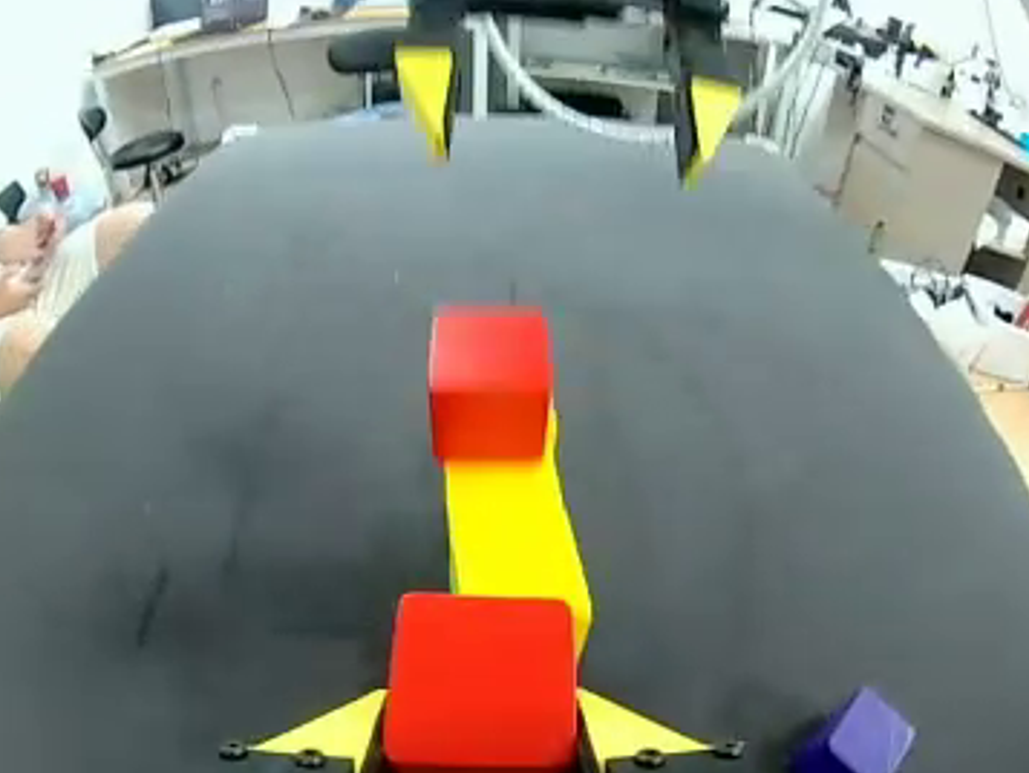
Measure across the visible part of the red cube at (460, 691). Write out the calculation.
Actual size ~ 3.1 cm
Opposite edges: (389, 687), (576, 700)
Apparent size = sqrt((576 - 389)**2 + (700 - 687)**2) = 187 px
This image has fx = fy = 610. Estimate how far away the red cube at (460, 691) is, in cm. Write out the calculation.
Depth = focal length * actual size / apparent size = 610 * 3.1 / 187 = 10.1 cm
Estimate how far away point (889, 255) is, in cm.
156.1
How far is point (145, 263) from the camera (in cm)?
42.8
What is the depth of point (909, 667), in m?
0.209
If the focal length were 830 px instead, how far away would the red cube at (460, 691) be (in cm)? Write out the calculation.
Depth = focal length * actual size / apparent size = 830 * 3.1 / 187 = 13.8 cm
